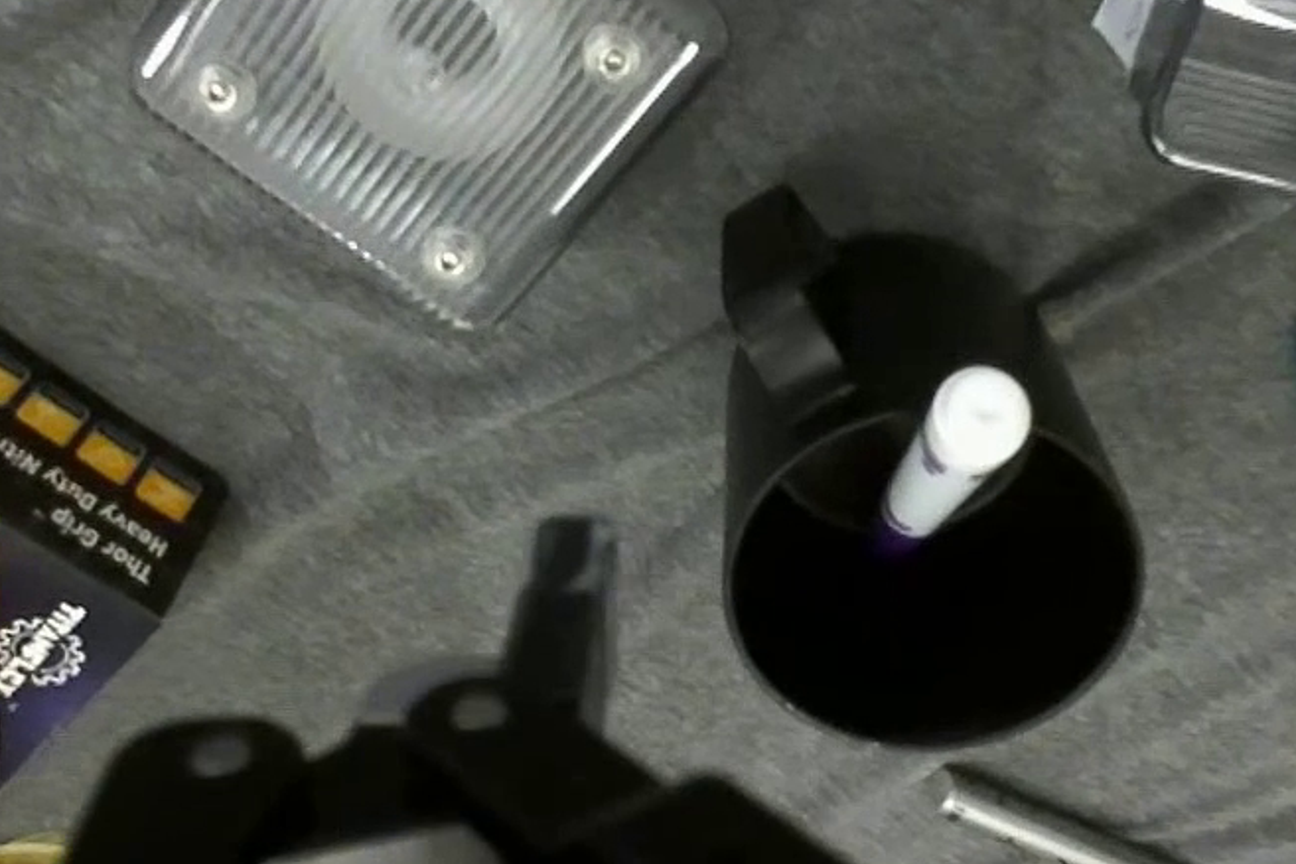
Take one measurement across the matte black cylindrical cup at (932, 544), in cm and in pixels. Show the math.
Physical span ≈ 12.8 cm
Opposite edges: (930, 236), (934, 751)
Span in the image = √((934 - 930)² + (751 - 236)²) = 515 px
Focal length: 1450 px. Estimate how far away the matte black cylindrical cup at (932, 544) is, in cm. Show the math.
Distance = focal length × physical span / span in the image = 1450 × 12.8 / 515 = 36.0 cm
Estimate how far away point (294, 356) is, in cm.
38.5
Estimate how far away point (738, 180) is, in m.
0.360
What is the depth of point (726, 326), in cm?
38.2
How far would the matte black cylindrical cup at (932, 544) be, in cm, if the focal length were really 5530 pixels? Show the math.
Distance = focal length × physical span / span in the image = 5530 × 12.8 / 515 = 137.4 cm
